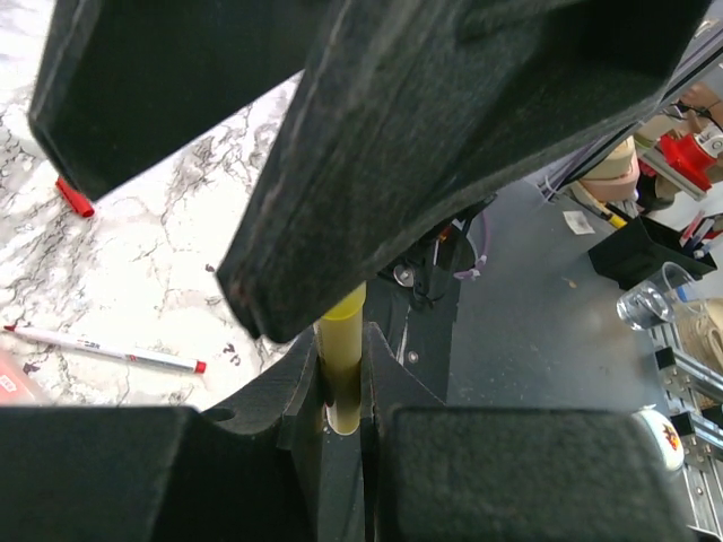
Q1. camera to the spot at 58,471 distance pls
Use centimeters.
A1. 3.1

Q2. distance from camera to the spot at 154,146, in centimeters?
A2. 7.0

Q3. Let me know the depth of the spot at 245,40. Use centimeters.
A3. 7.3

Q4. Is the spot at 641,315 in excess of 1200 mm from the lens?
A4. no

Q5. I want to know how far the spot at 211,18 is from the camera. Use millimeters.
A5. 66

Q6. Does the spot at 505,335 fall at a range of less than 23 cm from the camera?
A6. no

